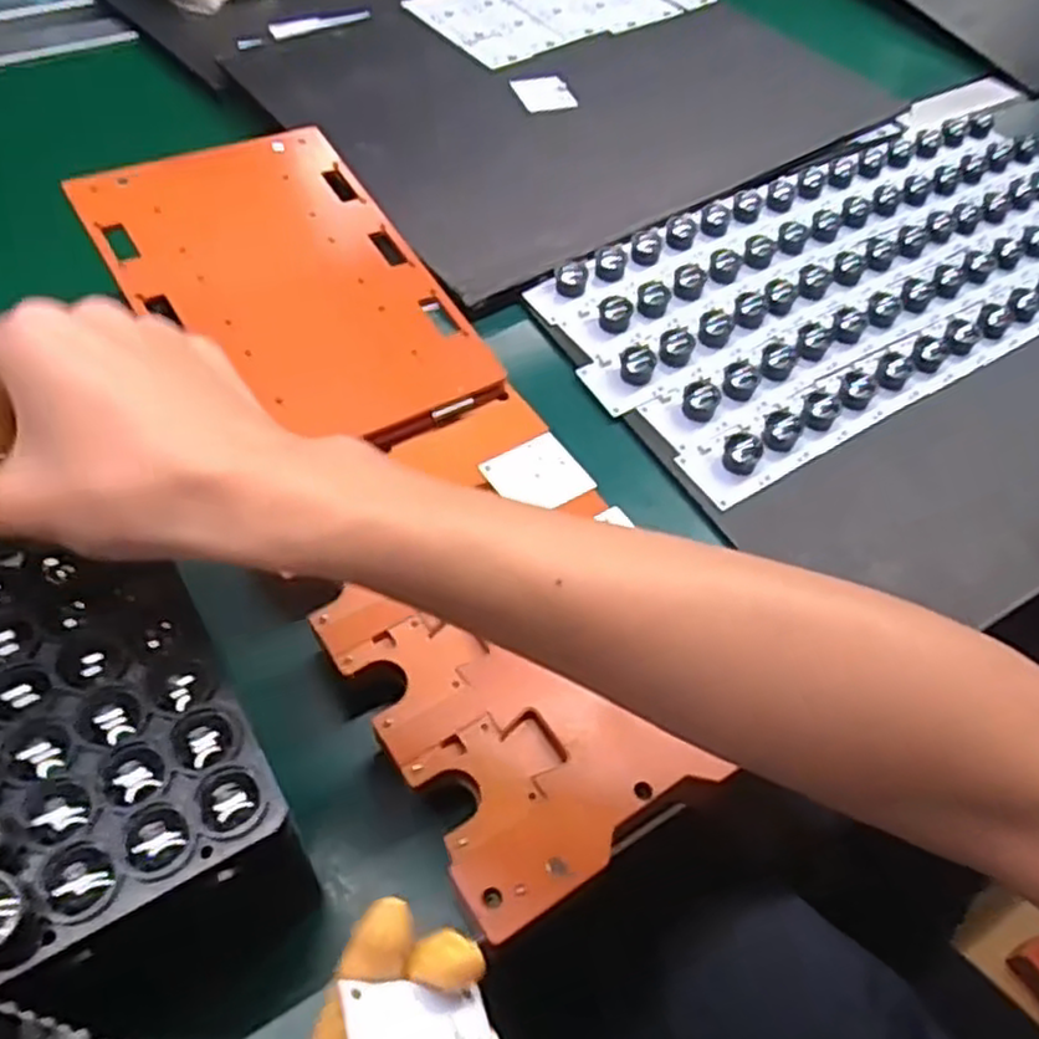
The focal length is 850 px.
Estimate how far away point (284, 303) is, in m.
0.483
